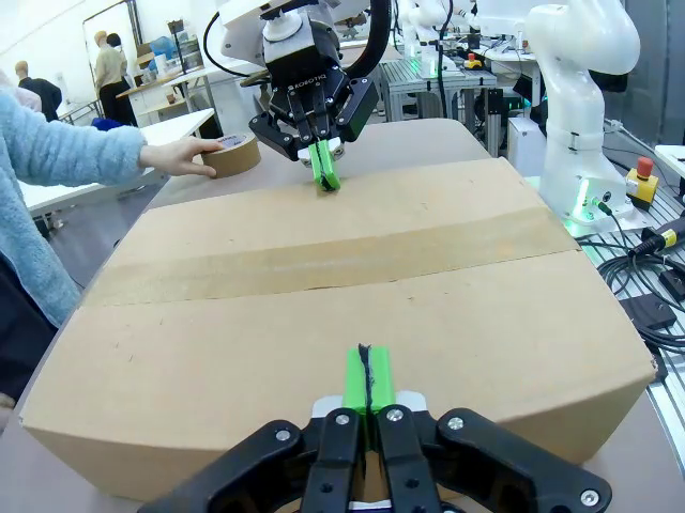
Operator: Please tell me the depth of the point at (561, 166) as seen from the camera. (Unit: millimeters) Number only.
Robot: 593
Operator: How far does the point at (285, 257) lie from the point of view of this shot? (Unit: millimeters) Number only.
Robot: 237
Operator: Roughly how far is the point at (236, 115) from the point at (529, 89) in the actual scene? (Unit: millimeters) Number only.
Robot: 2674
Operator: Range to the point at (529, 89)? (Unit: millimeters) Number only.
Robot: 1906
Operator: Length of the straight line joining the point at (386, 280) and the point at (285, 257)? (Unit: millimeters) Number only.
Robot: 68
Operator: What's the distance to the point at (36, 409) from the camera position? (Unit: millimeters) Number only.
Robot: 158
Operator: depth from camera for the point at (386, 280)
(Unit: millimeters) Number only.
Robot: 207
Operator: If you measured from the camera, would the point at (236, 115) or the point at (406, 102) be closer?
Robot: point at (406, 102)
